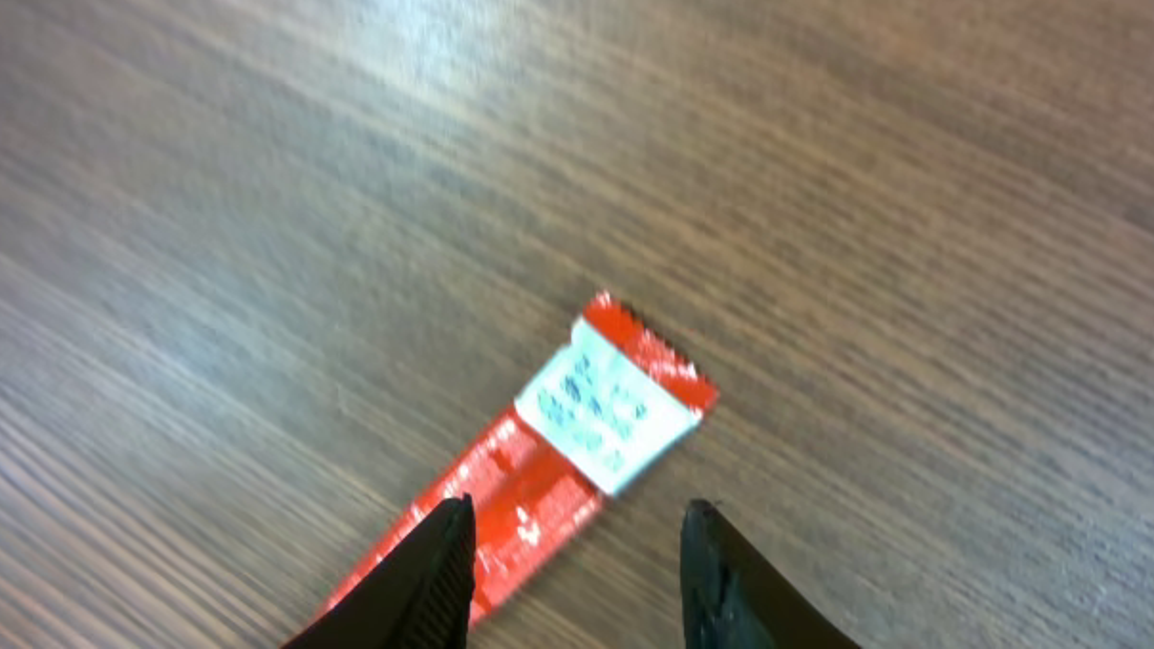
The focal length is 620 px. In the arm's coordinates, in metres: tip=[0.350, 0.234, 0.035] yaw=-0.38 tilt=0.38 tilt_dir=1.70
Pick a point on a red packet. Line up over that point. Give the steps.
Red packet: pixel (618, 397)
Spot straight below the gripper: (612, 449)
Offset right in the picture ~ 0.001 m
Offset up in the picture ~ 0.011 m
Picture right, in the arm's axes = (cos(yaw), sin(yaw)) = (cos(-0.38), sin(-0.38)) = (0.929, -0.371)
Picture up, in the arm's axes = (-sin(yaw), cos(yaw)) = (0.371, 0.929)
Move = offset right * picture right + offset up * picture up = 0.001 * (0.929, -0.371) + 0.011 * (0.371, 0.929) = (0.005, 0.010) m
Goal = tip + move = (0.350, 0.234) + (0.005, 0.010) = (0.355, 0.244) m
Distance to move = sqrt(0.005**2 + 0.010**2) = 0.011 m
Lined up to begin with (within 0.02 m)? 0.011 < 0.02, so yes
